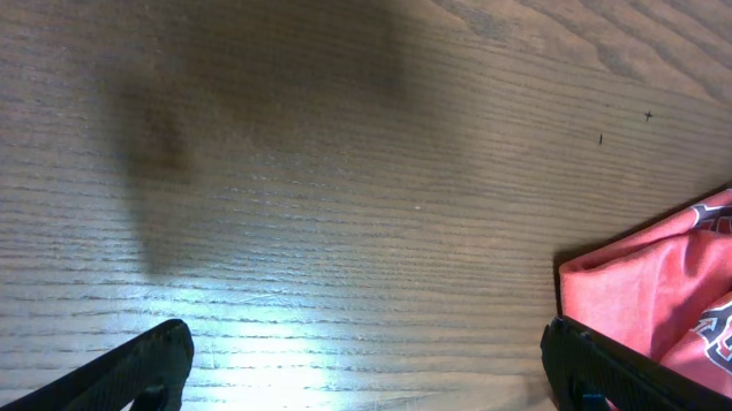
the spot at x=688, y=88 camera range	22.4 centimeters
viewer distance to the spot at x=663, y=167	22.7 centimeters
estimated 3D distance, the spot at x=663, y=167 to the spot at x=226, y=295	25.8 centimeters
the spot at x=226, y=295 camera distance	15.3 centimeters
